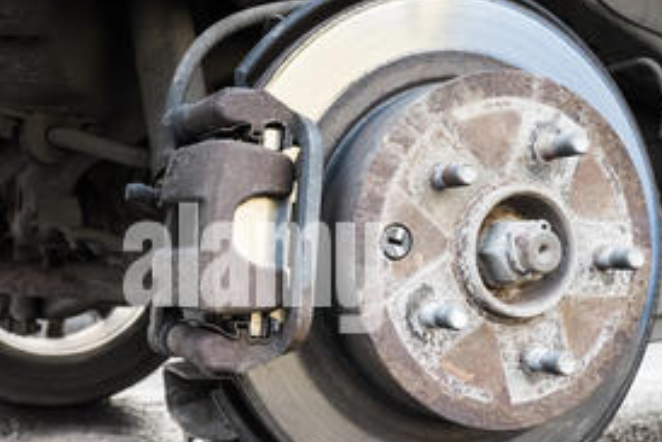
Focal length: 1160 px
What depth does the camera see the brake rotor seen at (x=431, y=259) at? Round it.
Maybe 64 centimetres.

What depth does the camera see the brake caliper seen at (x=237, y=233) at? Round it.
Maybe 62 centimetres.

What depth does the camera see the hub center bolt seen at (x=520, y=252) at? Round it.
Maybe 64 centimetres.

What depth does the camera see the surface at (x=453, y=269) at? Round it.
Maybe 65 centimetres.

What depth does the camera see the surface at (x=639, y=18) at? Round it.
Maybe 90 centimetres.

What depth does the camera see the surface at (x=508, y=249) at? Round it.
Maybe 64 centimetres.

